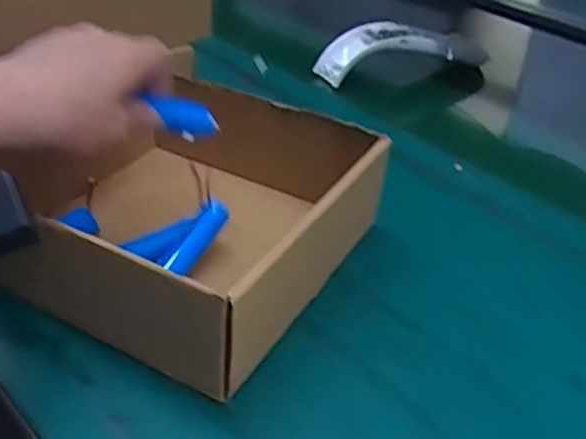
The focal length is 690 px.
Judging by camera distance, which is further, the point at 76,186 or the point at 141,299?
the point at 76,186

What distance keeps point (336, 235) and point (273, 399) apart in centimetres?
10.8

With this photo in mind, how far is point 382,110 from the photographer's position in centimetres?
72.6

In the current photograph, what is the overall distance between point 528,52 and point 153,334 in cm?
186.8

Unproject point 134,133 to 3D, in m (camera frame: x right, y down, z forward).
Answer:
(-0.098, -0.053, 0.420)

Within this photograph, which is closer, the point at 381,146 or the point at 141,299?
the point at 141,299

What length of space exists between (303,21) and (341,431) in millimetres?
1368

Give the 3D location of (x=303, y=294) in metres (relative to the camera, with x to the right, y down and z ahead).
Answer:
(0.007, 0.045, 0.409)

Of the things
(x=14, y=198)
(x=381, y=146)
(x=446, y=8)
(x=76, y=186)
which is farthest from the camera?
(x=446, y=8)

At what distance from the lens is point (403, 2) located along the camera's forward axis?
1660mm

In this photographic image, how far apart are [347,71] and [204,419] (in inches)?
16.72

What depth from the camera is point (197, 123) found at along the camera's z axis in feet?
1.44

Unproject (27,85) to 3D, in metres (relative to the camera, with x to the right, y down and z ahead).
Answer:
(-0.139, -0.070, 0.354)

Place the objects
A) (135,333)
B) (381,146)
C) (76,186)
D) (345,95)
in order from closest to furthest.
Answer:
(135,333) < (381,146) < (76,186) < (345,95)

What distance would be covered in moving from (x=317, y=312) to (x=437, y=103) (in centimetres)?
41.5

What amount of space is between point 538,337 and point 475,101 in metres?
1.69

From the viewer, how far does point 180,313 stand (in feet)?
1.09

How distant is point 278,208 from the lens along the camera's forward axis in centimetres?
48.1

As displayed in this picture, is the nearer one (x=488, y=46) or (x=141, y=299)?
(x=141, y=299)

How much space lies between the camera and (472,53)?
721 millimetres

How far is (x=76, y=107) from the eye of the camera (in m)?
0.38

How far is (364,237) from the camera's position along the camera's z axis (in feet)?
1.58

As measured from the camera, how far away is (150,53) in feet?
1.24
